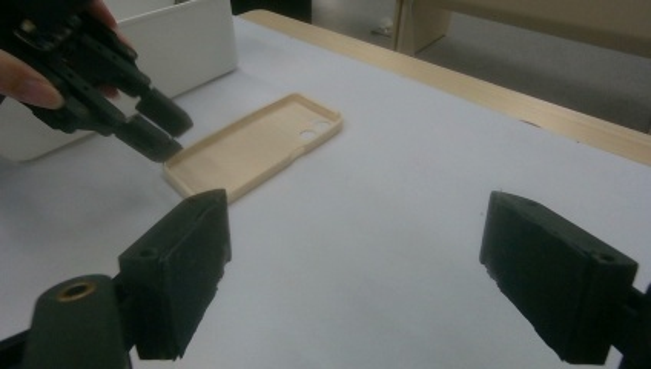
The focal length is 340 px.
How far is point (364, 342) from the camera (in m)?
0.198
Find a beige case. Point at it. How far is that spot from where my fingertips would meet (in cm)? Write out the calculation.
Where the fingertips would meet: at (351, 204), depth ≈ 11.2 cm
Beige case: at (240, 156), depth ≈ 31.7 cm
Forward = object depth - fingertip depth = 31.7 - 11.2 = 20.5 cm
Right of the fingertips ≈ -8.9 cm
Down from the fingertips ≈ -3.3 cm
Straight-line distance = sqrt(forward^2 + right^2 + down^2) = sqrt(20.5^2 + (-8.9)^2 + (-3.3)^2) = 22.6 cm
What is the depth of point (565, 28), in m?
1.332
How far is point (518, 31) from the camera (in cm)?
221.1
